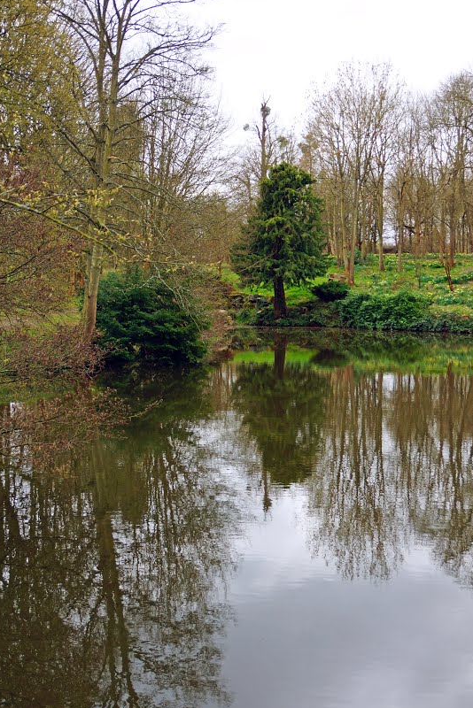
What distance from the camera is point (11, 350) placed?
9222 mm

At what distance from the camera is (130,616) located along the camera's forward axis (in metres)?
6.09

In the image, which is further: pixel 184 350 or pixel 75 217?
pixel 184 350

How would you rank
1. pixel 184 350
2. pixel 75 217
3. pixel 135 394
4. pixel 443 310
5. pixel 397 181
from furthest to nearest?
pixel 397 181, pixel 443 310, pixel 184 350, pixel 135 394, pixel 75 217

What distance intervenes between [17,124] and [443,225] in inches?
1245

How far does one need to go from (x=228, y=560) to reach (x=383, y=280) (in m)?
33.7

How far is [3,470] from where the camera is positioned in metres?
10.2

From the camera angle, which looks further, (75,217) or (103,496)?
(103,496)

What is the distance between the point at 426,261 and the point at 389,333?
1025cm

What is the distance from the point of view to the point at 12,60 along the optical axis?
1005 cm

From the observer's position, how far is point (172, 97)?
18.6 metres

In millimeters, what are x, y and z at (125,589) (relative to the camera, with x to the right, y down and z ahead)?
(-1006, 2136, 6557)

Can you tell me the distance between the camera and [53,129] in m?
14.2

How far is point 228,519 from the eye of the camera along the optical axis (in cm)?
858

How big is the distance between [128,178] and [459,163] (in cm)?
2654

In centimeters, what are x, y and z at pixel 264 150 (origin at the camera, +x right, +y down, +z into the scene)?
(178, -1297, 4603)

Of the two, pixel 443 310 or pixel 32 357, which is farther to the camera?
pixel 443 310

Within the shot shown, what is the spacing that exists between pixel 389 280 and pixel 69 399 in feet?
91.8

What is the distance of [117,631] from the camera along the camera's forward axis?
5842mm

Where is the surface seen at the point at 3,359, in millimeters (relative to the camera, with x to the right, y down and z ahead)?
(-2705, 67, 8401)

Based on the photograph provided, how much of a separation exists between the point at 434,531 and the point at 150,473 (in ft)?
13.5

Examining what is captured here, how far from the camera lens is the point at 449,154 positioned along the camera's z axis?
43.0 m

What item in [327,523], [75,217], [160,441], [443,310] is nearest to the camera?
[75,217]
